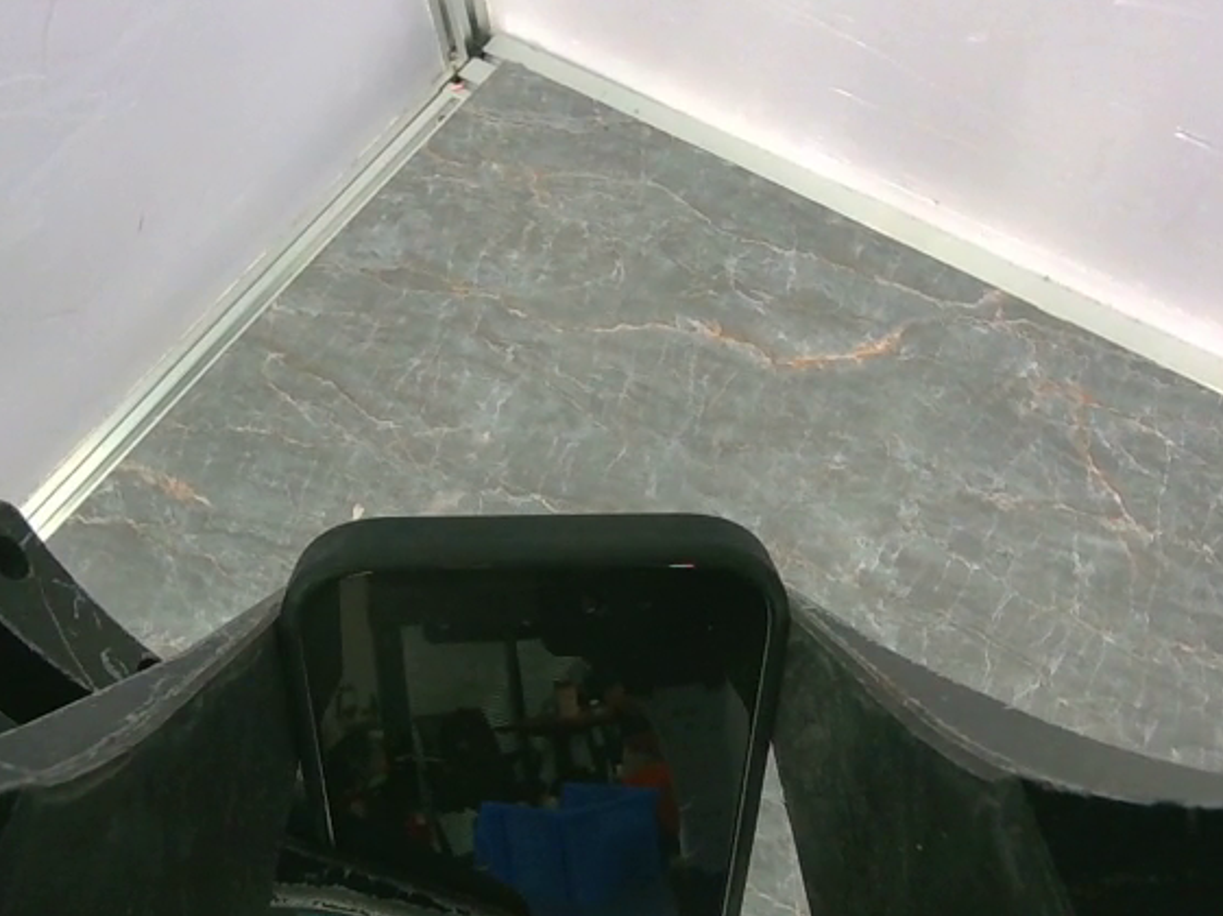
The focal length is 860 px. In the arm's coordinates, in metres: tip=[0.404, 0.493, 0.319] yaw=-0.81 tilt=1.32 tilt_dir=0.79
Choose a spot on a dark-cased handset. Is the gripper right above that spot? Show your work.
Dark-cased handset: at (530, 744)
Going straight down, the gripper lands at: (536, 602)
Offset right in the picture ≈ -0.001 m
Offset up in the picture ≈ -0.024 m
Picture right, in the arm's axes = (cos(yaw), sin(yaw)) = (cos(-0.81), sin(-0.81)) = (0.689, -0.724)
Picture up, in the arm's axes = (-sin(yaw), cos(yaw)) = (0.724, 0.689)
Move = offset right · picture right + offset up · picture up = -0.001 · (0.689, -0.724) + (-0.024) · (0.724, 0.689) = (-0.018, -0.016) m
Goal = tip + move = (0.404, 0.493) + (-0.018, -0.016) = (0.386, 0.477) m
Length of the move = √((-0.018)² + (-0.016)²) = 0.024 m
Lined up (within 0.02 m)? 0.024 ≥ 0.02, so no
